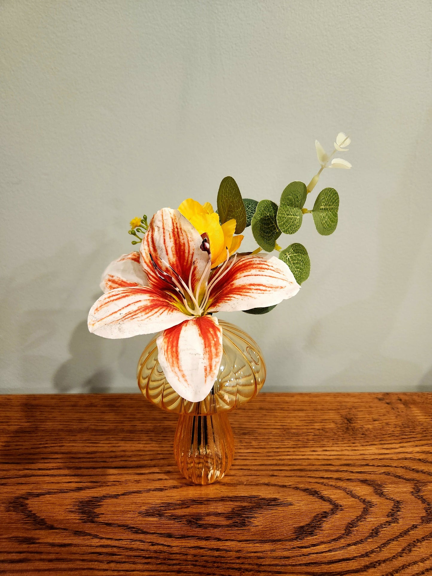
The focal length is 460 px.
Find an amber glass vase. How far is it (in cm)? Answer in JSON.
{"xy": [210, 412], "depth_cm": 35.9}
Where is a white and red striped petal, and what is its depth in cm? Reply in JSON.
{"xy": [133, 313], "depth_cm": 30.6}
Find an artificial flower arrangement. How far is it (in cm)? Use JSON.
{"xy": [209, 273], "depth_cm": 32.8}
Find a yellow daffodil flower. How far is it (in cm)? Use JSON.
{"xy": [212, 229], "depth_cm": 32.5}
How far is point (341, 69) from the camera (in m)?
0.461
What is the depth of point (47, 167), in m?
0.472
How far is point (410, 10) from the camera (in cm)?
45.0
